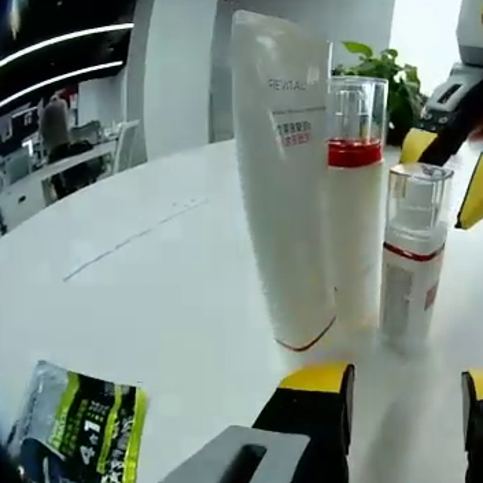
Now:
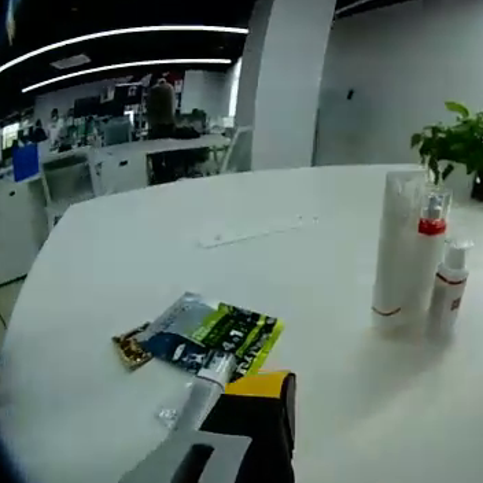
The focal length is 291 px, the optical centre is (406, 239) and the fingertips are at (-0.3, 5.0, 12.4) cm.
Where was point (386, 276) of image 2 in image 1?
[282, 277]
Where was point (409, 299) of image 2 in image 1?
[341, 302]
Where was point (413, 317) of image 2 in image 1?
[355, 331]
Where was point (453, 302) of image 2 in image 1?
[427, 294]
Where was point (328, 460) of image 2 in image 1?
out of view
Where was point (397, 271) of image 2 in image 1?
[300, 263]
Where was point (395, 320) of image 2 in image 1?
[324, 349]
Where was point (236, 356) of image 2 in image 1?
[96, 479]
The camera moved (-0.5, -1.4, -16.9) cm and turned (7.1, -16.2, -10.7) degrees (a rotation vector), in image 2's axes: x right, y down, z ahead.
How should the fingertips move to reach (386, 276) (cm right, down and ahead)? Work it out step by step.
Match in image 1: (282, 277)
Lens distortion: too large to triangulate
Depth ≈ 30.0 cm
Right of the camera = (x - centre x) · depth / focal length = (386 - 406) · 30.0 / 291 = -2.1 cm
Down from the camera = (y - centre y) · depth / focal length = (276 - 239) · 30.0 / 291 = 3.8 cm
Offset = (right, down, depth) - fingertips = (-2.1, 3.8, 30.0) - (-0.3, 5.0, 12.4) = (-1.8, -1.2, 17.6) cm
Between the fingers? no
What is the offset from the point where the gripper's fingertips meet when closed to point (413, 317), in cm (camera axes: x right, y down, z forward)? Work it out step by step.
Match in image 1: (355, 331)
Lens distortion: small
With the camera's turn undone = (355, 331) rotated by (-7.1, 16.2, 10.7) degrees = (417, 367)
Parallax in y = 367 - 317 = 50 px
Pixels from centre = 367 - 239 = 128 px
Depth = (focal length · move down - pixels from centre · move ahead) / parallax = (291 · (-1.4) - 128 · (-16.9)) / 50 = (-407.4 - (-2163.2)) / 50 = 1755.8 / 50 = 35.1 cm
Right of the camera ≈ 0.9 cm
Down from the camera ≈ 9.7 cm
Offset = (right, down, depth) - fingertips = (0.9, 9.7, 35.1) - (-0.3, 5.0, 12.4) = (1.2, 4.7, 22.7) cm
Between the fingers? no
